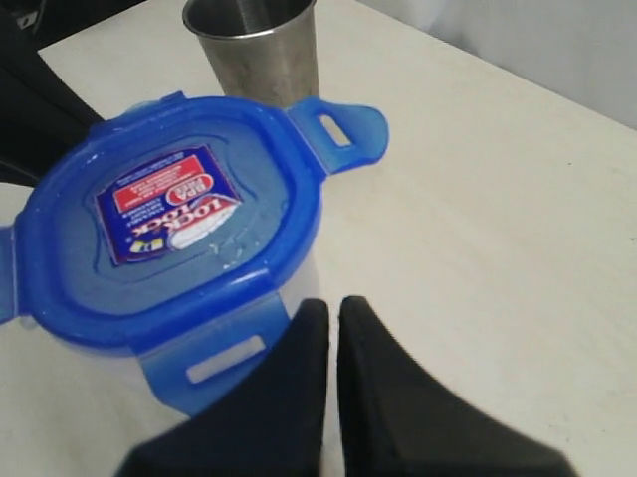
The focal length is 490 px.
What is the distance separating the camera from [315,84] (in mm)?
351

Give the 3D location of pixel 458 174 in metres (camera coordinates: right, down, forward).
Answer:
(0.103, -0.032, 0.359)

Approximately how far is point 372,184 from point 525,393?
17.1 cm

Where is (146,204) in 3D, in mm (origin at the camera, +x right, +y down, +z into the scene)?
(-47, -4, 135)

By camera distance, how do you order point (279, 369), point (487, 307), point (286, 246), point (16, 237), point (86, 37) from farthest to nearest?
point (86, 37), point (487, 307), point (16, 237), point (286, 246), point (279, 369)

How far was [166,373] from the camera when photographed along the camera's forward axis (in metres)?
0.119

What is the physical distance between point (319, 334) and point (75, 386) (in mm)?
258

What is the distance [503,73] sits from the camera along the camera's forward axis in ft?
1.392

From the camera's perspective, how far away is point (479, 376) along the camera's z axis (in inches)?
10.52

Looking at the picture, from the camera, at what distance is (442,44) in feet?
1.514

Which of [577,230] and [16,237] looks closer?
[16,237]

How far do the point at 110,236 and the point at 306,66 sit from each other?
22.7 centimetres

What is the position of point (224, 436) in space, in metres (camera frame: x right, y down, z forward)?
(-0.011, 0.026, 0.059)

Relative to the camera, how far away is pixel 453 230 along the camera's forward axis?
1.078 ft

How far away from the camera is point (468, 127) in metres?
0.388

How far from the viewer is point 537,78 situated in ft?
1.336

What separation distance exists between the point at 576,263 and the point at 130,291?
273 mm

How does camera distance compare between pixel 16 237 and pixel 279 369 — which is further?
pixel 16 237

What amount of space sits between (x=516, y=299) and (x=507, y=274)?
0.057 ft

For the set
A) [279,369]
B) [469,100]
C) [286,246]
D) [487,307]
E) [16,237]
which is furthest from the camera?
[469,100]

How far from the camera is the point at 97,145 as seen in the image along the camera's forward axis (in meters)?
0.151

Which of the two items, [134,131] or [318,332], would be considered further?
[134,131]

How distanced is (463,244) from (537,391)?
98 mm
